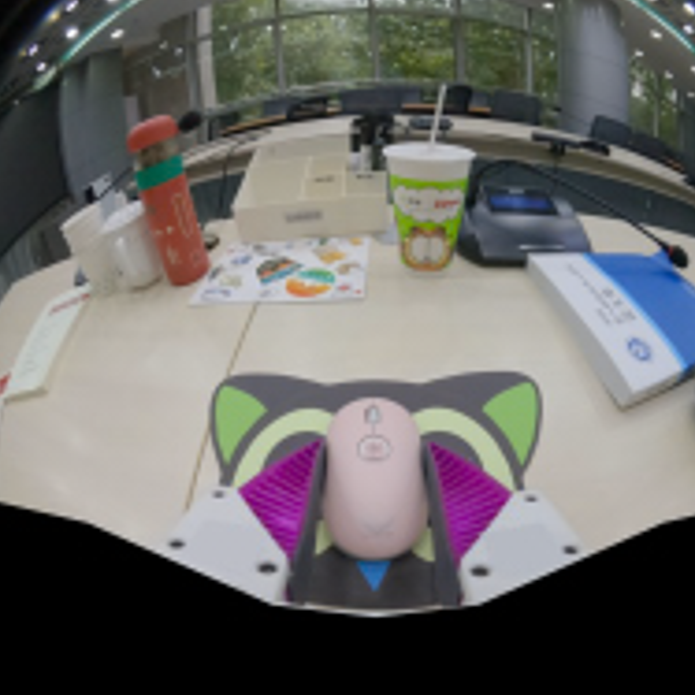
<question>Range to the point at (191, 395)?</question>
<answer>256 millimeters</answer>
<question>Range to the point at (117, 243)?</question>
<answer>326 millimeters</answer>
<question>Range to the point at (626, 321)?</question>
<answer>222 millimeters</answer>
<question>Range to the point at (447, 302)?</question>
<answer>309 millimeters</answer>
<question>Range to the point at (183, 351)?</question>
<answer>298 millimeters</answer>
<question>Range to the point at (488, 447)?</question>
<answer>196 millimeters</answer>
